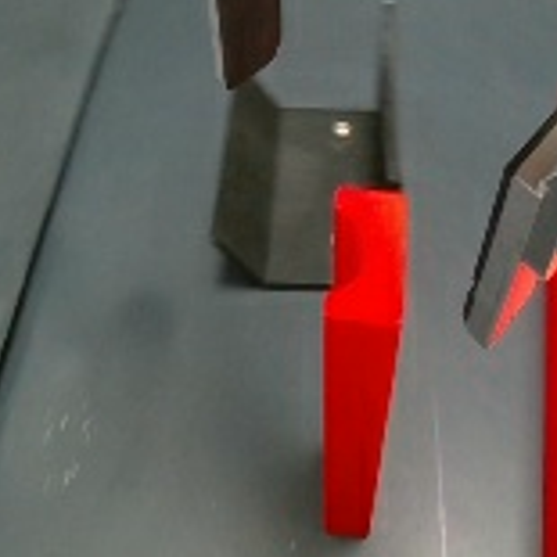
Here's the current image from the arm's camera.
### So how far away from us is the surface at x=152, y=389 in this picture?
about 32.7 centimeters

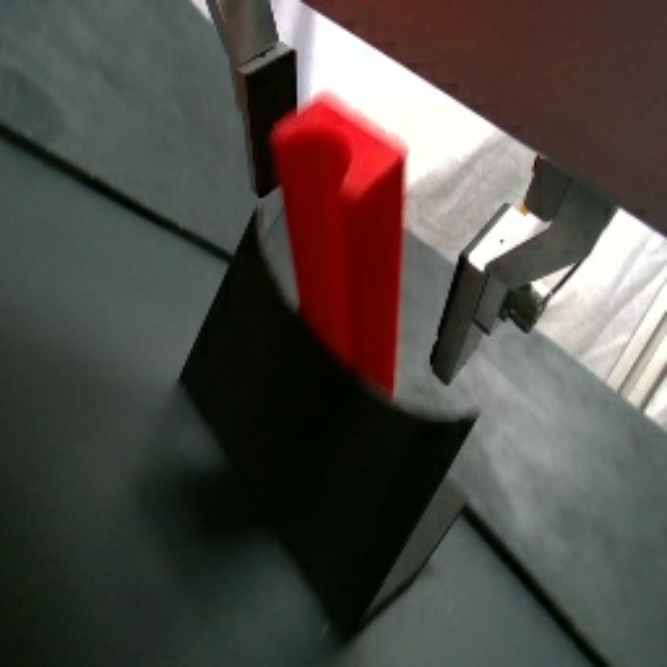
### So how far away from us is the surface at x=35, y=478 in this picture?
about 11.0 centimeters

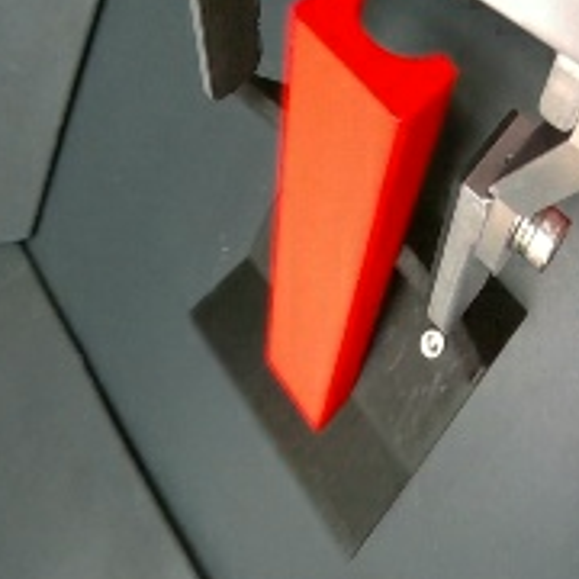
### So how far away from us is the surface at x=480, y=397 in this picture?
about 21.8 centimeters

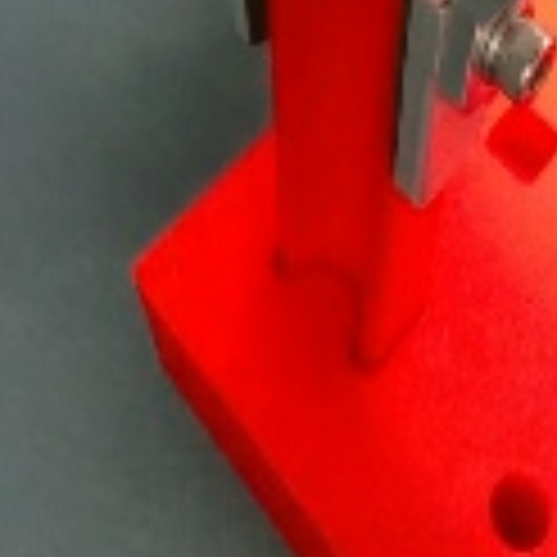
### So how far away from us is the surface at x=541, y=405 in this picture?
about 18.6 centimeters

